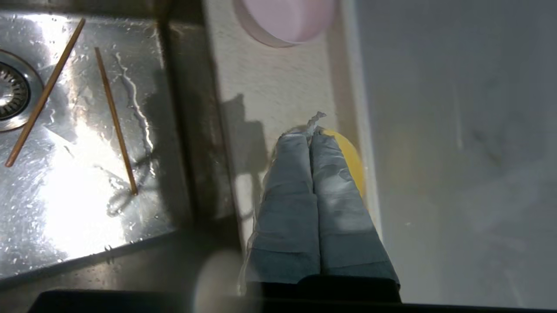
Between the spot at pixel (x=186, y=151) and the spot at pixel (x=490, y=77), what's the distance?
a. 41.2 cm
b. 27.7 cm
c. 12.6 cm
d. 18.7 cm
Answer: a
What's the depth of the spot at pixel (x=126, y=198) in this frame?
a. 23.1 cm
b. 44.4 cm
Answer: b
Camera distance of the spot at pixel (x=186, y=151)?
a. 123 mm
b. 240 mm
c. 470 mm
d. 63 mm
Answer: c
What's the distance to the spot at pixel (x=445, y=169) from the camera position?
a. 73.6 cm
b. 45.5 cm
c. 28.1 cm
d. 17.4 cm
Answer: c
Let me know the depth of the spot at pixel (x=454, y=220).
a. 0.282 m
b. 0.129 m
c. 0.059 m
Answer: a
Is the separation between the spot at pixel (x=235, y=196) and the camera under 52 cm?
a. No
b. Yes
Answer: b
